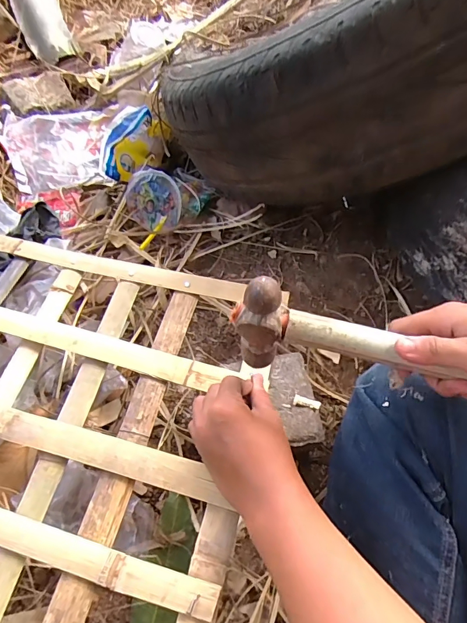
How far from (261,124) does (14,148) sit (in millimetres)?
491

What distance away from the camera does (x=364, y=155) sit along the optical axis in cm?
41.0

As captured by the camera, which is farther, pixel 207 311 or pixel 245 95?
pixel 207 311

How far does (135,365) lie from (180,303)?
0.313 ft

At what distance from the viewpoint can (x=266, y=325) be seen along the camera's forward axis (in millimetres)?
297

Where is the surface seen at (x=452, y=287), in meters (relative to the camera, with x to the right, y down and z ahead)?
(0.260, -0.028, 0.481)

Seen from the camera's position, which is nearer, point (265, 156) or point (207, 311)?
point (265, 156)

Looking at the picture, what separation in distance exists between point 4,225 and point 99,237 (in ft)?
0.540

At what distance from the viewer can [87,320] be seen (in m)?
0.545

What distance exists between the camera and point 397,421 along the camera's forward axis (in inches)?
13.59

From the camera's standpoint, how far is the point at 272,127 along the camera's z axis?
42.3 cm

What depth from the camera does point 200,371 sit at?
1.382 feet

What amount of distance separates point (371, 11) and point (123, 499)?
1.553 feet

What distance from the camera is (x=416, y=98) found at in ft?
1.199

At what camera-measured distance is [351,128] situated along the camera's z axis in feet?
1.290

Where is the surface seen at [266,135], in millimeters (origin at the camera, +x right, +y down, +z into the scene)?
(36, -188, 432)

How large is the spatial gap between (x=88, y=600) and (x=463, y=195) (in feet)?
1.718

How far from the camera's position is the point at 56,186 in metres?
0.692

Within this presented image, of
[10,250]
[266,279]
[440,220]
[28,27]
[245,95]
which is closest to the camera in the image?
[266,279]

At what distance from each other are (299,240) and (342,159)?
21.5cm

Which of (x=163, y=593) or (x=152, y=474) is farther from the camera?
(x=152, y=474)

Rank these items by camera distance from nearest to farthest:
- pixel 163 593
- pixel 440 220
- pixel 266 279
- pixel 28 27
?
1. pixel 266 279
2. pixel 163 593
3. pixel 440 220
4. pixel 28 27

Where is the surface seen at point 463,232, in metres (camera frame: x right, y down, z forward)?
(0.251, -0.086, 0.442)
